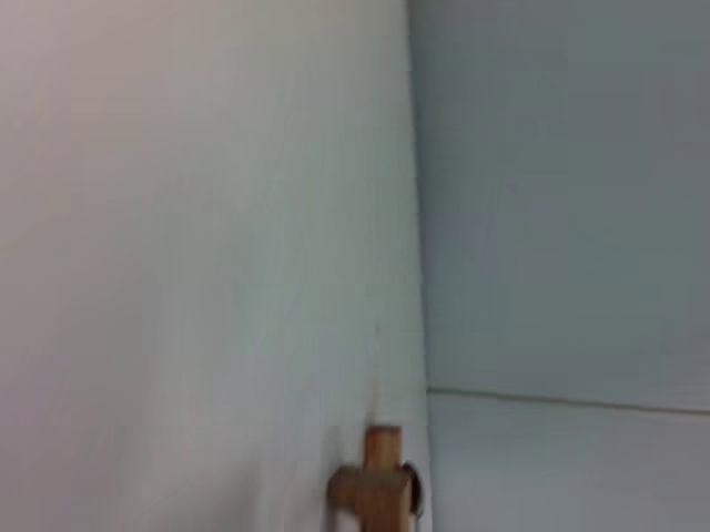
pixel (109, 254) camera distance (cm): 11.7
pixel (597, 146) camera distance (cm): 54.8
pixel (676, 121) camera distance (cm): 52.7
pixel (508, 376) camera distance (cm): 68.9
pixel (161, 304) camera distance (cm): 13.6
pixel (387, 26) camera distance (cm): 41.9
